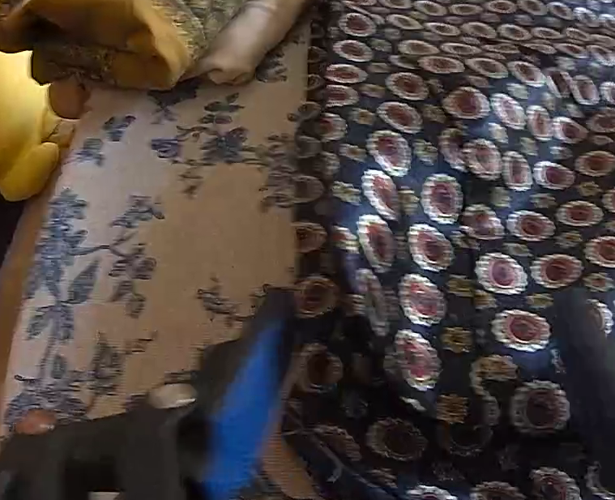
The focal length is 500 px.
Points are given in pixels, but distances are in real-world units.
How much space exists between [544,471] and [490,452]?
0.054ft

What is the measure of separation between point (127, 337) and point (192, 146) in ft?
0.313

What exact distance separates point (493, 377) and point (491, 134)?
99 millimetres

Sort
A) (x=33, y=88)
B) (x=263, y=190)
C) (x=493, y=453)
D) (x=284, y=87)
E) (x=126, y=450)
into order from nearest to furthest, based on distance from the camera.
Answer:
1. (x=126, y=450)
2. (x=493, y=453)
3. (x=263, y=190)
4. (x=284, y=87)
5. (x=33, y=88)

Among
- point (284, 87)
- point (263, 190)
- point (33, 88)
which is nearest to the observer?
point (263, 190)

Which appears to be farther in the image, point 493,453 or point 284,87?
point 284,87

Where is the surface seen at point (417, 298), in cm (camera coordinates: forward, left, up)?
(15.0, -3.3, -1.5)

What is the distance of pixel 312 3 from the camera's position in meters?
0.274

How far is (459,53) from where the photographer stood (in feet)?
0.694

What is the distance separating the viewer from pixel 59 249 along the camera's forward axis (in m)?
0.195

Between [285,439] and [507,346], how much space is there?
0.237ft

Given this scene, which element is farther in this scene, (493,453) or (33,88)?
(33,88)

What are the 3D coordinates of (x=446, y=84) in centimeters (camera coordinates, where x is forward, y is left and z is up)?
(19.4, -5.6, 6.9)

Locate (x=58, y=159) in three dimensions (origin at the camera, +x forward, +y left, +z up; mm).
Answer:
(551, 310, 96)

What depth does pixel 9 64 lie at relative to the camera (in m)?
0.497

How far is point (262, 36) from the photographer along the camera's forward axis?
0.805 feet

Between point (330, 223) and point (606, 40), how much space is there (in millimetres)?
214

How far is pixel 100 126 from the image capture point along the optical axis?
0.240 meters

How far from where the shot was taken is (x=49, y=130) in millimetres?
545

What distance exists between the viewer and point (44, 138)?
21.34 inches

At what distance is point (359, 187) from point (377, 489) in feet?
0.310

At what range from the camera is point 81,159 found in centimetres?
22.6

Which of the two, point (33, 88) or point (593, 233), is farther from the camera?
point (33, 88)
